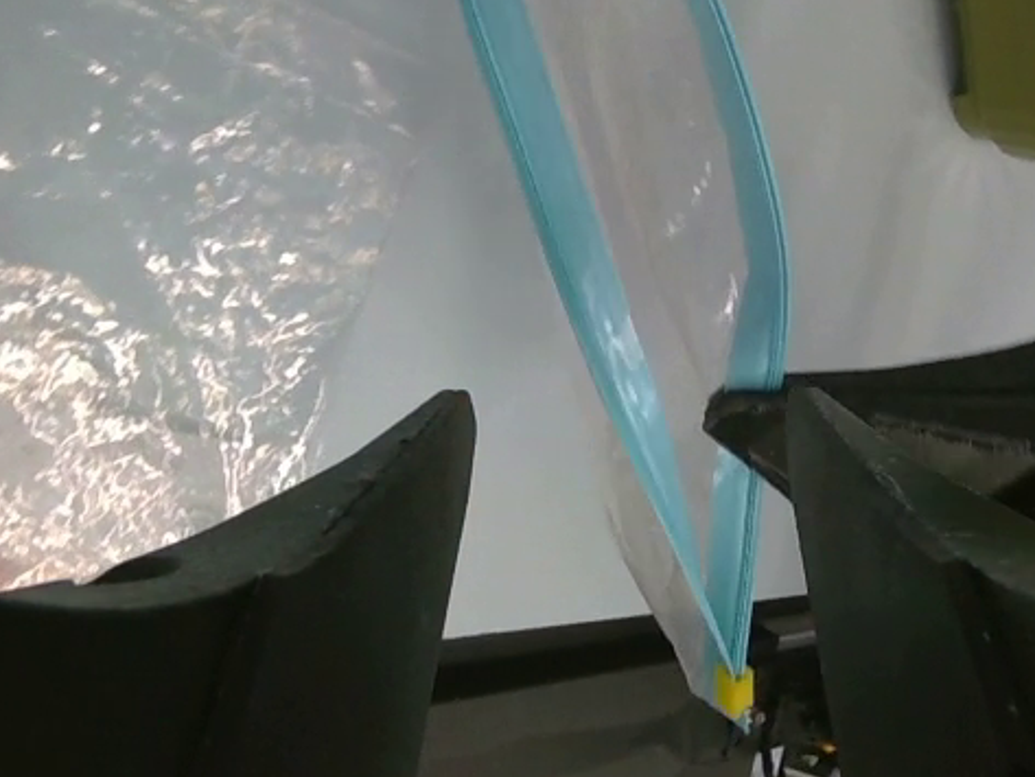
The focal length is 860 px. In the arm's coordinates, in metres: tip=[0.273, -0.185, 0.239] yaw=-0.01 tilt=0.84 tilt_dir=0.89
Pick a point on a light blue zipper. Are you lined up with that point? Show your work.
Light blue zipper: at (753, 362)
Going straight down, the gripper lands at: (294, 230)
Offset right in the picture ≈ 0.061 m
Offset up in the picture ≈ -0.013 m
Picture right, in the arm's axes = (cos(yaw), sin(yaw)) = (cos(-0.01), sin(-0.01)) = (1.000, -0.010)
Picture up, in the arm's axes = (-sin(yaw), cos(yaw)) = (0.010, 1.000)
Move = offset right × picture right + offset up × picture up = 0.061 × (1.000, -0.010) + (-0.013) × (0.010, 1.000) = (0.061, -0.014) m
Goal = tip + move = (0.273, -0.185) + (0.061, -0.014) = (0.334, -0.199) m
Distance to move = √(0.061² + (-0.014)²) = 0.063 m
Lined up (within 0.02 m)? 0.063 ≥ 0.02, so no
